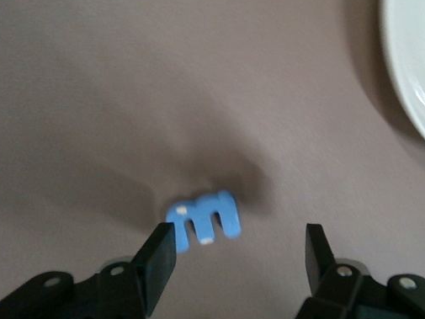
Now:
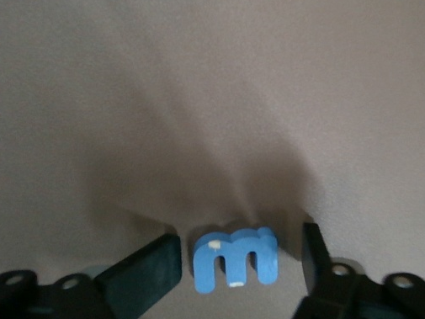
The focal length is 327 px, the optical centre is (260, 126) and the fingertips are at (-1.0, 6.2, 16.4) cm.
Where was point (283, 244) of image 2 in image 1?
[242, 203]
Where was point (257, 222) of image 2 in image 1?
[214, 186]
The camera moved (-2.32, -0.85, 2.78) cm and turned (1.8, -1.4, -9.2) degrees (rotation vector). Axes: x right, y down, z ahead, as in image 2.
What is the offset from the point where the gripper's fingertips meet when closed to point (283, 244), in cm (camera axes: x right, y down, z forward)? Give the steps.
Same point in image 1: (242, 203)
Lens distortion: small
With the camera's turn undone = (242, 203) rotated by (-1.8, 1.4, 9.2) degrees = (237, 210)
Disparity in x = 237 − 283 = -46 px
Pixels from centre = 237 − 260 = -23 px
Depth = (focal length × move right − pixels from centre × move ahead) / disparity = (327 × (-2.32) − (-23) × 2.78) / (-46) = (-758.64 − (-63.94)) / (-46) = -694.7 / (-46) = 15.1 cm
Right of the camera = (x − centre x) × depth / focal length = (283 − 260) × 15.1 / 327 = 1.1 cm
Down from the camera = (y − centre y) × depth / focal length = (244 − 126) × 15.1 / 327 = 5.4 cm
From the fingertips = (right, down, depth) − fingertips = (1.1, 5.4, 15.1) − (-1.0, 6.2, 16.4) = (2.1, -0.8, -1.3) cm
If I closed now, would that point be between the fingertips? maybe
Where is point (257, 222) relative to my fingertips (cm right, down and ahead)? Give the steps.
Same point in image 1: (214, 186)
Lens distortion: small
With the camera's turn undone = (214, 186) rotated by (-1.8, 1.4, 9.2) degrees = (212, 189)
Disparity in x = 212 − 257 = -45 px
Pixels from centre = 212 − 260 = -48 px
Depth = (focal length × move right − pixels from centre × move ahead) / disparity = (327 × (-2.32) − (-48) × 2.78) / (-45) = (-758.64 − (-133.44)) / (-45) = -625.2 / (-45) = 13.9 cm
Right of the camera = (x − centre x) × depth / focal length = (257 − 260) × 13.9 / 327 = -0.1 cm
Down from the camera = (y − centre y) × depth / focal length = (222 − 126) × 13.9 / 327 = 4.1 cm
From the fingertips = (right, down, depth) − fingertips = (-0.1, 4.1, 13.9) − (-1.0, 6.2, 16.4) = (0.9, -2.1, -2.5) cm
If I closed now, would that point be between the fingertips? no
